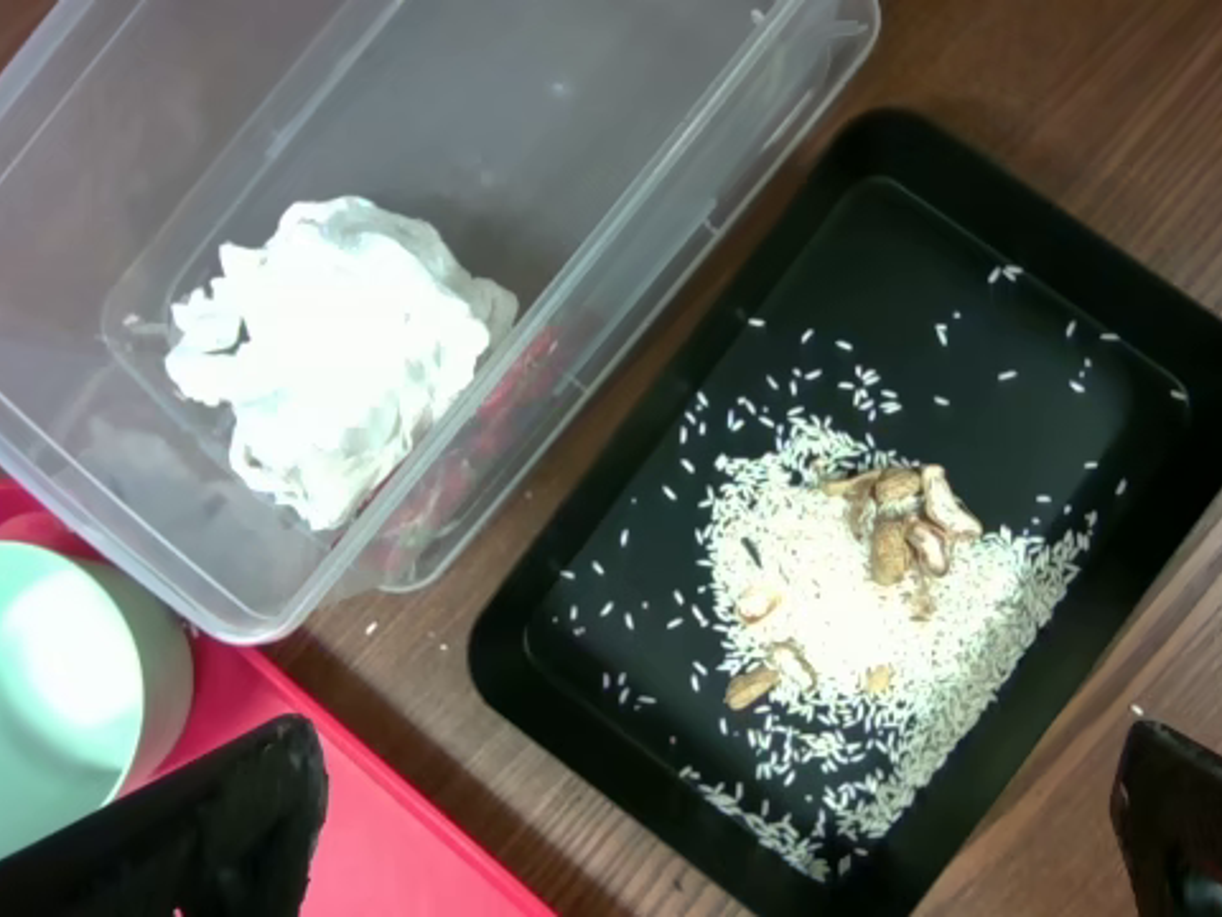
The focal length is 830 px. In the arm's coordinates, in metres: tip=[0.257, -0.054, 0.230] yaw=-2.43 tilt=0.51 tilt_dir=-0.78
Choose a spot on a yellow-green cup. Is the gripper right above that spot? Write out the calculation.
Yellow-green cup: at (49, 648)
Where the gripper would land: (746, 592)
Gap right in the image ~ -0.294 m
Gap up in the image ~ -0.027 m
Image right, in the arm's axes = (cos(yaw), sin(yaw)) = (cos(-2.43), sin(-2.43)) = (-0.757, -0.653)
Image up, in the arm's axes = (-sin(yaw), cos(yaw)) = (0.653, -0.757)
Move = gap right * image right + gap up * image up = -0.294 * (-0.757, -0.653) + (-0.027) * (0.653, -0.757) = (0.205, 0.212) m
Goal = tip + move = (0.257, -0.054) + (0.205, 0.212) = (0.462, 0.158) m
Distance to move = sqrt(0.205**2 + 0.212**2) = 0.295 m
Lined up (within 0.02 m)? 0.295 >= 0.02, so no
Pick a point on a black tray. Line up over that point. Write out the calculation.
Black tray: at (910, 217)
Where the gripper would land: (746, 592)
Gap right in the image ~ 0.066 m
Gap up in the image ~ 0.152 m
Image right, in the arm's axes = (cos(yaw), sin(yaw)) = (cos(-2.43), sin(-2.43)) = (-0.757, -0.653)
Image up, in the arm's axes = (-sin(yaw), cos(yaw)) = (0.653, -0.757)
Move = gap right * image right + gap up * image up = 0.066 * (-0.757, -0.653) + 0.152 * (0.653, -0.757) = (0.049, -0.158) m
Goal = tip + move = (0.257, -0.054) + (0.049, -0.158) = (0.306, -0.212) m
Distance to move = sqrt(0.049**2 + (-0.158)**2) = 0.165 m
Lined up to begin with (within 0.02 m)? 0.165 >= 0.02, so no
